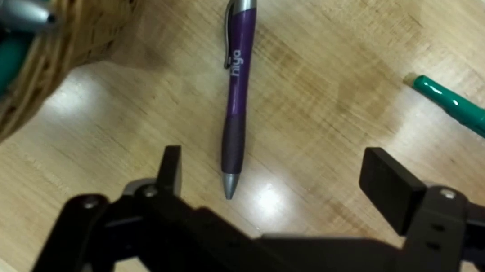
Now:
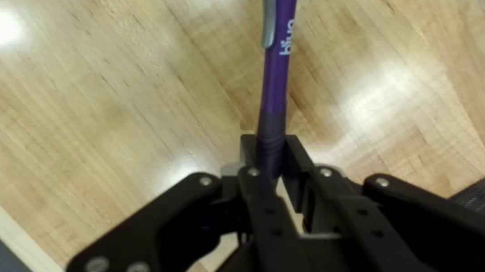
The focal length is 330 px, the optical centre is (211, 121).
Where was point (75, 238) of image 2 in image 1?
out of view
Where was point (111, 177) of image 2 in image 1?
out of view
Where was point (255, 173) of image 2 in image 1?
on the gripper
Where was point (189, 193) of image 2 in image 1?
on the gripper
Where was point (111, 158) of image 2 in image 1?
out of view
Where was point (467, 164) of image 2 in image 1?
out of view
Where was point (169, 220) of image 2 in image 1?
on the gripper
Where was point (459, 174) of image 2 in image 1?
out of view
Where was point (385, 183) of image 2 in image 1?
on the gripper
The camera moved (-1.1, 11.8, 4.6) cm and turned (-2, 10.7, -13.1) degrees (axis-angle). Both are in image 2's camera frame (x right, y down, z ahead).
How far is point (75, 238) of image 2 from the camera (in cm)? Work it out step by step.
Match in image 1: out of view, so can't triangulate
Depth by eye ≈ 21.8 cm
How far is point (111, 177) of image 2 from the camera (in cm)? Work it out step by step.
Match in image 1: out of view, so can't triangulate
Depth by eye ≈ 20.6 cm
